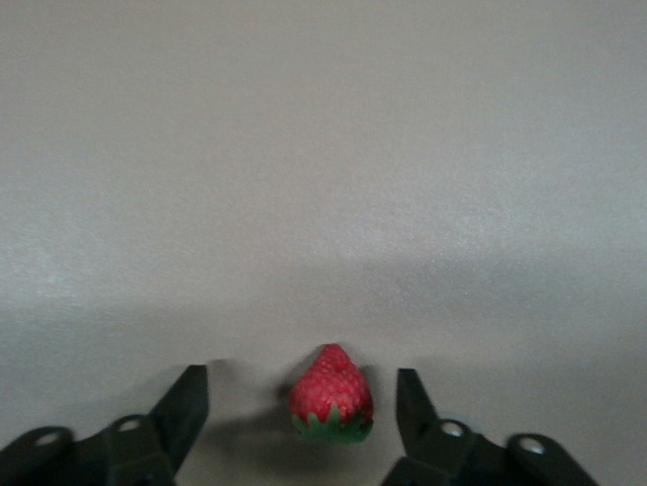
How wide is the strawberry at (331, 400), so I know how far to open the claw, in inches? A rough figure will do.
1 in

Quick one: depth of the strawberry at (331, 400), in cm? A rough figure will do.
14 cm

